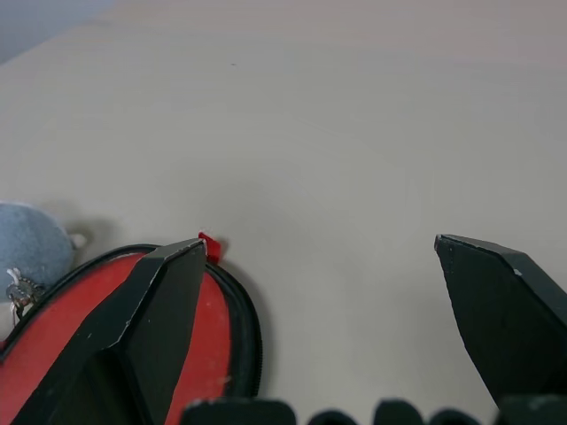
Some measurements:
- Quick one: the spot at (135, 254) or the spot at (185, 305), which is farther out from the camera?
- The spot at (135, 254).
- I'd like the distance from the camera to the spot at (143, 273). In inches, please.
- 2.9 inches.
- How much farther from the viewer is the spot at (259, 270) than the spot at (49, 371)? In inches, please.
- 8.2 inches.
